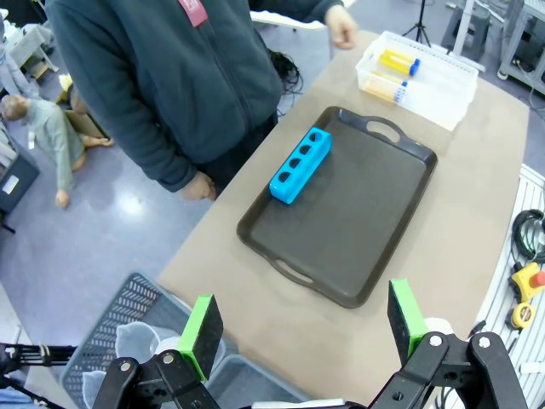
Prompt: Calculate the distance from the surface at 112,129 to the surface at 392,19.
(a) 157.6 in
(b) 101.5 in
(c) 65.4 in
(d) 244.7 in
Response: b

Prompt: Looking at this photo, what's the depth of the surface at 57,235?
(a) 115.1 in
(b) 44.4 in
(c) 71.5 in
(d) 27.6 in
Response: c

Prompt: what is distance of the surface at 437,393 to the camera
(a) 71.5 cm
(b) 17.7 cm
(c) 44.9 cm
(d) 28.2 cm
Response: c

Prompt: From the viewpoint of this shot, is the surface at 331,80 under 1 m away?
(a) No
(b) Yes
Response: b

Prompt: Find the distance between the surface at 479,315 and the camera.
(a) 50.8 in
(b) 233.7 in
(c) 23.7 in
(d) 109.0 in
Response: c

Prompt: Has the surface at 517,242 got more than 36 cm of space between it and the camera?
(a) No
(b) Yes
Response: b

